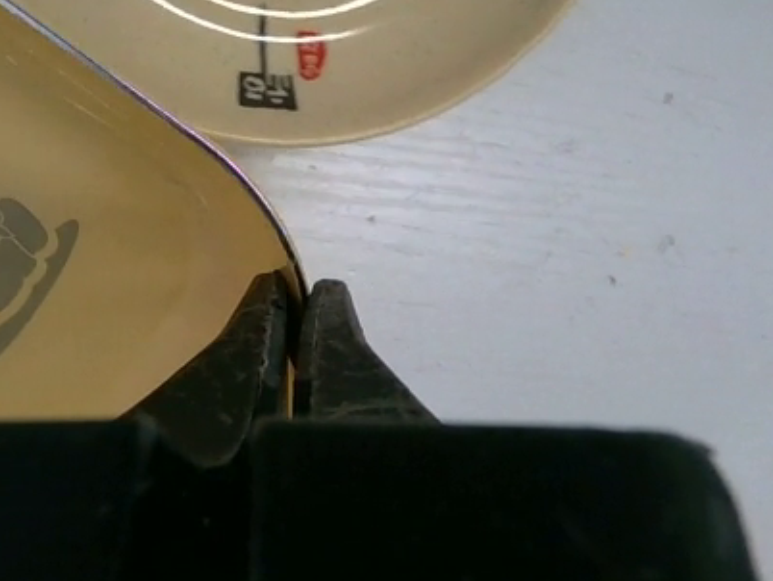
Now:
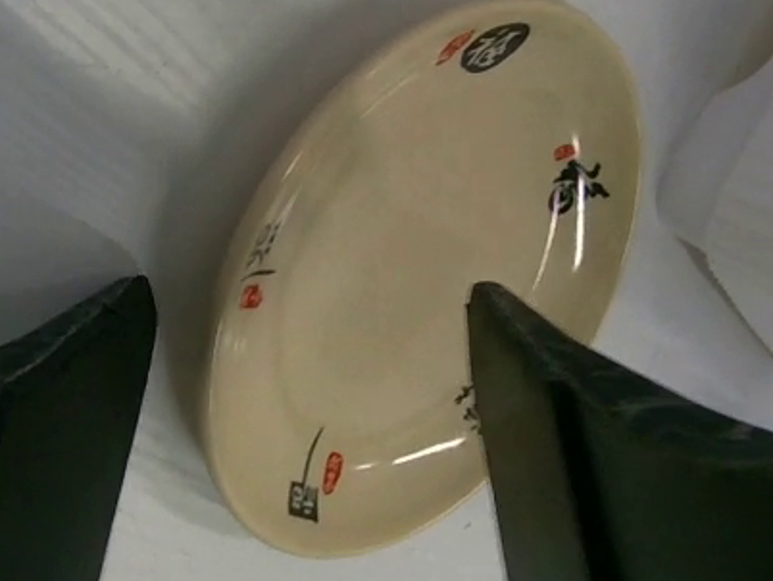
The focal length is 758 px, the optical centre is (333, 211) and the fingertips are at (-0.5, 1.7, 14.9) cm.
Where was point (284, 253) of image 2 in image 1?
out of view
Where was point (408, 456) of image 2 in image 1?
[431, 4]
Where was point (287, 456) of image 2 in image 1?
[219, 48]
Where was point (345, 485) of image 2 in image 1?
[337, 66]
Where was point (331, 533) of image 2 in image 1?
[324, 118]
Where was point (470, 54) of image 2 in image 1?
out of view
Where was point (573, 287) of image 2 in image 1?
out of view
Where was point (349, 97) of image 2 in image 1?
out of view
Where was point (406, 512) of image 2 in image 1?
[459, 65]
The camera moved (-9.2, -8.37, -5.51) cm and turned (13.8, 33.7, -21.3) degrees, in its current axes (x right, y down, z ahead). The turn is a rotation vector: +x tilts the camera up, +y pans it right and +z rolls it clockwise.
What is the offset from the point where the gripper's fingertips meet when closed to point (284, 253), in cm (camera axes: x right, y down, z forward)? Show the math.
Same point in image 1: out of view, so can't triangulate
Depth by eye ~ 16.3 cm
Right of the camera = (x - centre x) * depth / focal length = (284 - 333) * 16.3 / 758 = -1.1 cm
Down from the camera = (y - centre y) * depth / focal length = (253 - 211) * 16.3 / 758 = 0.9 cm
Offset = (right, down, depth) - fingertips = (-1.1, 0.9, 16.3) - (-0.5, 1.7, 14.9) = (-0.6, -0.8, 1.4) cm
If I closed now, would that point be between the fingertips? maybe
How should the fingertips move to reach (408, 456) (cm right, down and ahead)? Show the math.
Same point in image 1: (431, 4)
Lens distortion: small
Corrected for the turn = (431, 4) rotated by (-13.8, -33.7, 21.3) degrees = (12, 148)
Disparity in x = 12 - 408 = -396 px
Pixels from centre = 12 - 333 = -321 px
Depth = (focal length * move right - pixels from centre * move ahead) / disparity = (758 * (-9.2) - (-321) * (-5.51)) / (-396) = (-6973.6 - 1768.71) / (-396) = -8742.31 / (-396) = 22.1 cm
Right of the camera = (x - centre x) * depth / focal length = (408 - 333) * 22.1 / 758 = 2.2 cm
Down from the camera = (y - centre y) * depth / focal length = (456 - 211) * 22.1 / 758 = 7.1 cm
Offset = (right, down, depth) - fingertips = (2.2, 7.1, 22.1) - (-0.5, 1.7, 14.9) = (2.7, 5.4, 7.2) cm
If I closed now, would that point be between the fingertips? no
